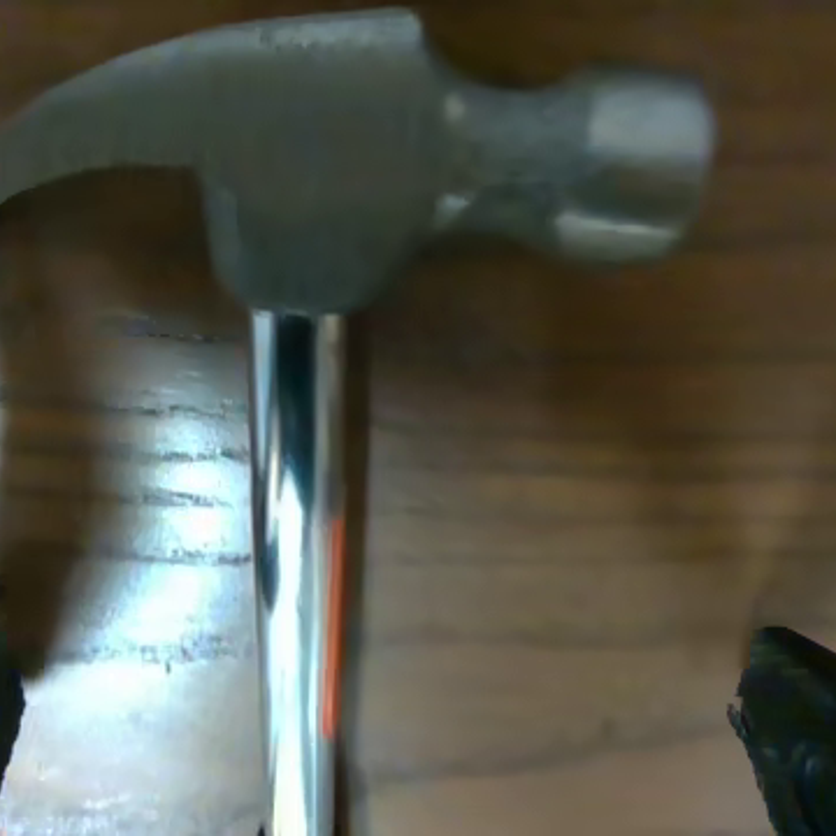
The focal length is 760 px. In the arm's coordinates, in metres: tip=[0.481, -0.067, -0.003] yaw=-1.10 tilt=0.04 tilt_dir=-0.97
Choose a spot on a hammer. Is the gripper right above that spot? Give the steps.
Hammer: at (361, 154)
Going straight down, the gripper lands at: (368, 660)
Error right in the picture: about -0.002 m
Error up in the picture: about 0.065 m
Picture right, in the arm's axes = (cos(yaw), sin(yaw)) = (cos(-1.10), sin(-1.10)) = (0.454, -0.891)
Picture up, in the arm's axes = (-sin(yaw), cos(yaw)) = (0.891, 0.454)
Move = error right * picture right + error up * picture up = -0.002 * (0.454, -0.891) + 0.065 * (0.891, 0.454) = (0.057, 0.031) m
Target = tip + move = (0.481, -0.067) + (0.057, 0.031) = (0.538, -0.036) m
Distance to move = sqrt(0.057^2 + 0.031^2) = 0.065 m
Lined up (within 0.02 m)? 0.065 >= 0.02, so no
